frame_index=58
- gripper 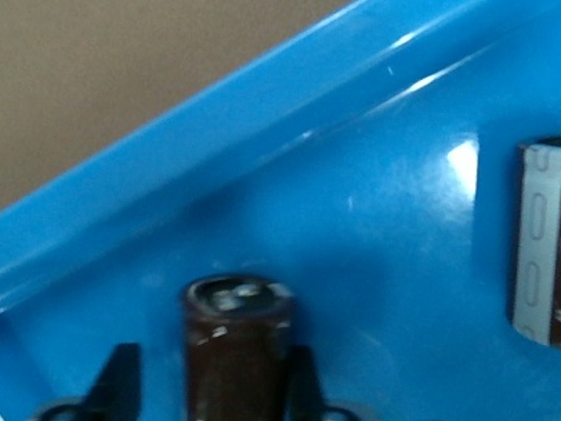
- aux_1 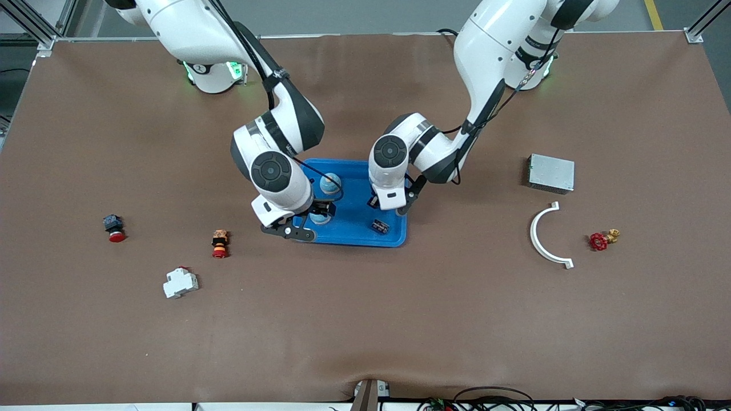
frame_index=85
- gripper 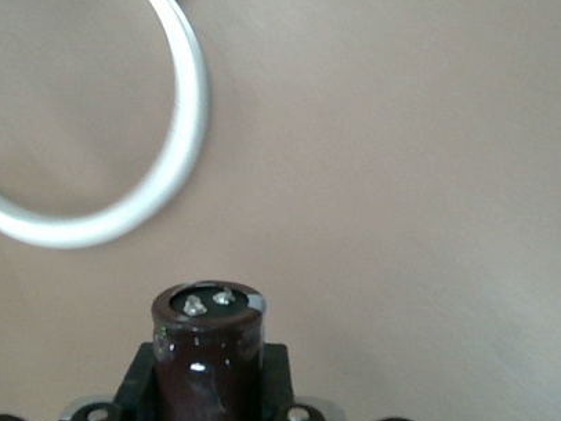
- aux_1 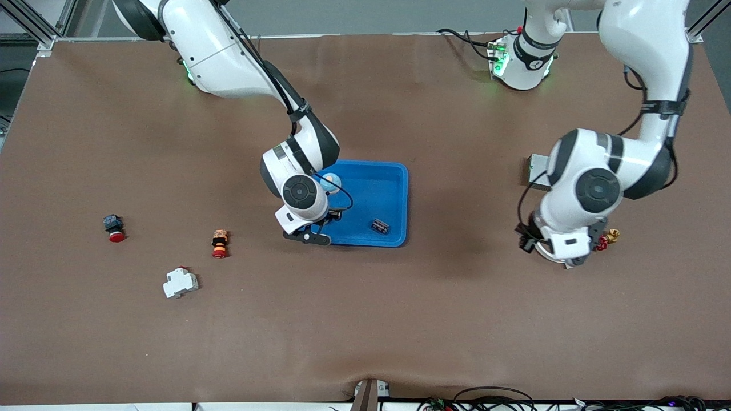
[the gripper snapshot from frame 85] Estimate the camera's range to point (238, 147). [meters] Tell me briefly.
Roughly 0.295m.
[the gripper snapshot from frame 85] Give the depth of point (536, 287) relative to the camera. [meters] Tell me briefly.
Close to 0.296m.
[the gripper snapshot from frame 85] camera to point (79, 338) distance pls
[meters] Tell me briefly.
It's 0.321m away.
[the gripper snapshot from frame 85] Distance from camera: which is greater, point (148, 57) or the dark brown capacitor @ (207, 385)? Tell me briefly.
That's point (148, 57).
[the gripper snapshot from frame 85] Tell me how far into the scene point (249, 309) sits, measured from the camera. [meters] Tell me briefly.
0.138m from the camera.
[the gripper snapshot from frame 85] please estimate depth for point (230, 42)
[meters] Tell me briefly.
0.286m.
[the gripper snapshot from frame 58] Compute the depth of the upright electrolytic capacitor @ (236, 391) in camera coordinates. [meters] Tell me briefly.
It's roughly 0.133m from the lens.
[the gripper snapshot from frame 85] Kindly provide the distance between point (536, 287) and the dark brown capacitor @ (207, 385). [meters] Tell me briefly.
I'd say 0.224m.
